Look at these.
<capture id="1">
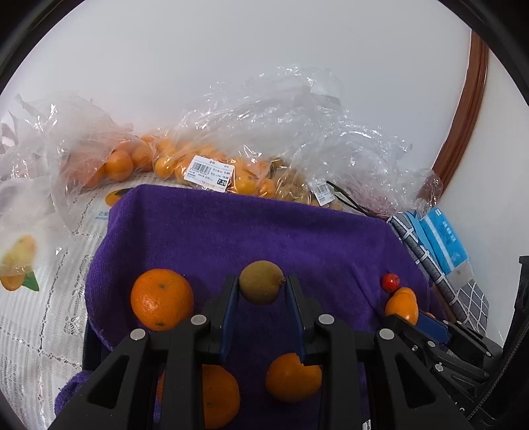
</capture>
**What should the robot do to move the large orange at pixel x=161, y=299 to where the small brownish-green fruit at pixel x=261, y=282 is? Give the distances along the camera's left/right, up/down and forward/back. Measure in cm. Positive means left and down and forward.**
(-6, -1, +1)

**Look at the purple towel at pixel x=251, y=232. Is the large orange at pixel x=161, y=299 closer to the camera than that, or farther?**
closer

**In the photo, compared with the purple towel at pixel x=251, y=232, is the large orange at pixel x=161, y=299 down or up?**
down

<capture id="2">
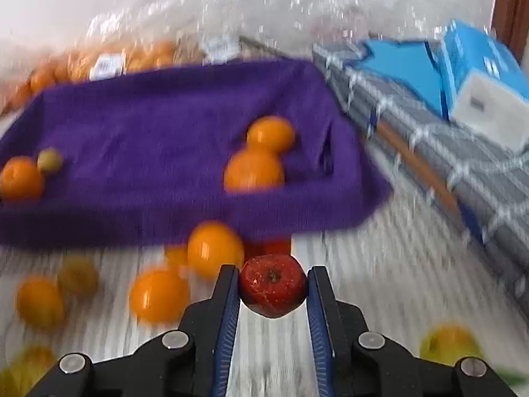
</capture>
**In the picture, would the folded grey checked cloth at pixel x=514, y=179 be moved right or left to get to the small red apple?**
left

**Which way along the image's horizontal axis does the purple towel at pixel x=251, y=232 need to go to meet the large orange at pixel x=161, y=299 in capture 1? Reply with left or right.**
left

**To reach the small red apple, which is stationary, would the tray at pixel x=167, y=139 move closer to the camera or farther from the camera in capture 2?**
closer

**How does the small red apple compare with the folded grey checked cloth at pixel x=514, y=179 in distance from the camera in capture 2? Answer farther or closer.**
closer

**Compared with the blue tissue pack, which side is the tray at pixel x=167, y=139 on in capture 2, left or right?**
left

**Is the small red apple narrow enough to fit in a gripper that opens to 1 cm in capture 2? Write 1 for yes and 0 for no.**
0

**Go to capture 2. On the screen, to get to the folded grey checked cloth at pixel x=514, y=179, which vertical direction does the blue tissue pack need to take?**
down

